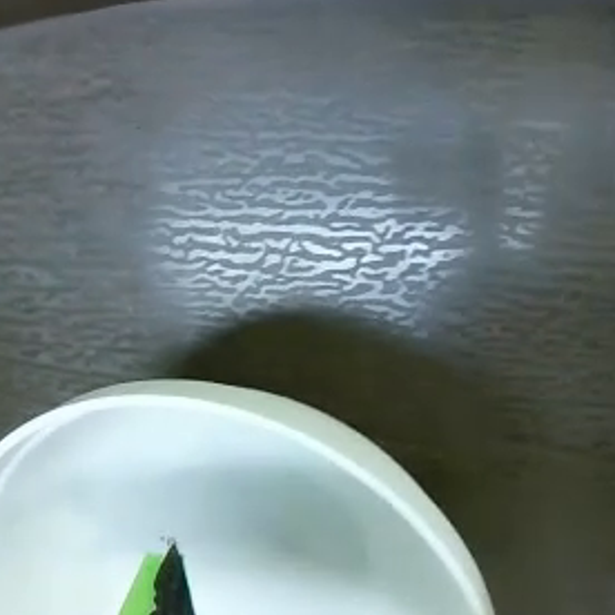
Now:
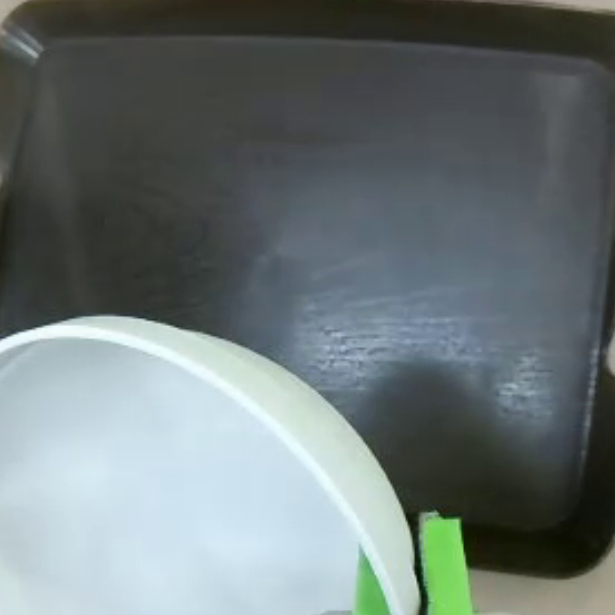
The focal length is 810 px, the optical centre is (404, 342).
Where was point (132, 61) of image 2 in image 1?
out of view
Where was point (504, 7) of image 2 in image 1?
out of view
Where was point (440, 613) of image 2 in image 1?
on the gripper
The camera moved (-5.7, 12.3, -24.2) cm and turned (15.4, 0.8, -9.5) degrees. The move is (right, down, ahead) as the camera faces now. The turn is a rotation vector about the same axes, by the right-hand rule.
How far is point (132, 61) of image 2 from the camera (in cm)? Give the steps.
In image 1: out of view, so can't triangulate
Depth: about 44.2 cm
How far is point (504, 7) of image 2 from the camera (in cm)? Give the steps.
In image 1: out of view, so can't triangulate
Depth: about 39.3 cm
